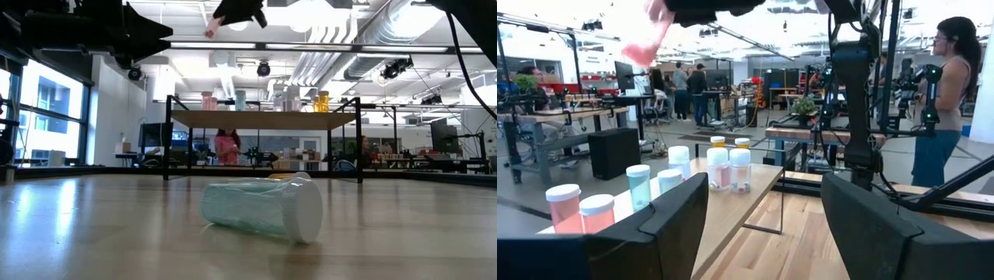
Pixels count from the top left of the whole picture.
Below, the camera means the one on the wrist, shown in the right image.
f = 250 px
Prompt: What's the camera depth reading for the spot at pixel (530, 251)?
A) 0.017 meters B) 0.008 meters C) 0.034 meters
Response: C) 0.034 meters

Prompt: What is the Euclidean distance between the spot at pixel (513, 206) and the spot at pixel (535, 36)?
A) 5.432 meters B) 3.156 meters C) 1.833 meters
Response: B) 3.156 meters

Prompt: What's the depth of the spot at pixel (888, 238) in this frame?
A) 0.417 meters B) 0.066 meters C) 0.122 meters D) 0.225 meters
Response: B) 0.066 meters

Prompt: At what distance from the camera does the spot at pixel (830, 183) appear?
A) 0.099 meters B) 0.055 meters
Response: A) 0.099 meters

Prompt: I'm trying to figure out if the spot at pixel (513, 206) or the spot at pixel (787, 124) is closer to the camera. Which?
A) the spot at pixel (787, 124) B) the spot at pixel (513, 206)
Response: A) the spot at pixel (787, 124)

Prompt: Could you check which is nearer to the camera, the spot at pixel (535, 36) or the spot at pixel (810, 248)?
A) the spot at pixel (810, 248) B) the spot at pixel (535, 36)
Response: A) the spot at pixel (810, 248)

